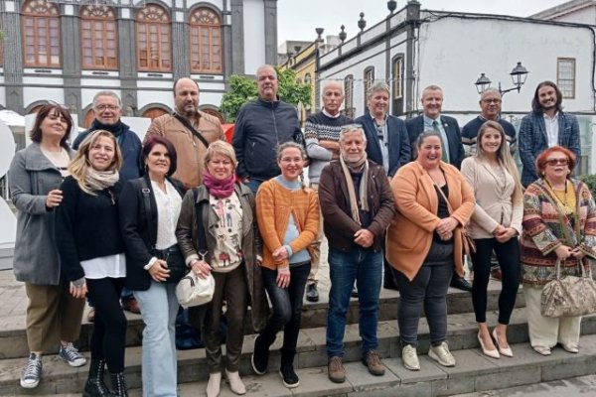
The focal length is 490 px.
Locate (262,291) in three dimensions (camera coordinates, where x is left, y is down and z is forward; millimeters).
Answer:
(249, 656, 3463)

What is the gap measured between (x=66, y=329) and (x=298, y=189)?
6.56 feet

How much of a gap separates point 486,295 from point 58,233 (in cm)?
332

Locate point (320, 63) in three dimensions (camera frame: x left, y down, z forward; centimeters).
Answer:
(-141, -853, 3084)

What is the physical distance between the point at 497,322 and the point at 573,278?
2.76 feet

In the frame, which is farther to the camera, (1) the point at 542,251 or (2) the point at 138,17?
(2) the point at 138,17

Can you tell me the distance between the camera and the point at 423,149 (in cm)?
380

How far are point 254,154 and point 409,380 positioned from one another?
7.14 ft

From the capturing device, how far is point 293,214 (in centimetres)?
349

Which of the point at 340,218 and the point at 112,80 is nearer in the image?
the point at 340,218

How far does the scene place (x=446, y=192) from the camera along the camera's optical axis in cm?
382

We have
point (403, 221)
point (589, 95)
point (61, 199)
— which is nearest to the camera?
point (61, 199)

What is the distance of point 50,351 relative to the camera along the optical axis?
3.83 meters

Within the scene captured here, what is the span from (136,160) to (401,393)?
2.67 meters

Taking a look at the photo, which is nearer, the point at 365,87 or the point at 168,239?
the point at 168,239

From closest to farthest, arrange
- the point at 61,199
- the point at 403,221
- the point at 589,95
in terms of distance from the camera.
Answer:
the point at 61,199, the point at 403,221, the point at 589,95

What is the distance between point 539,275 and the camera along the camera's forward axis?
415 centimetres

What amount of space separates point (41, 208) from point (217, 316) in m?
1.38

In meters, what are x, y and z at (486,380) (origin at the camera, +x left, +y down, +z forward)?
(-1.51, 1.46, 3.93)

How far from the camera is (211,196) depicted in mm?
3295

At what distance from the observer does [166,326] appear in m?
3.14

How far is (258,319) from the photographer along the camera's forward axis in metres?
3.43

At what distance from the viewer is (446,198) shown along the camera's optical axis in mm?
3803
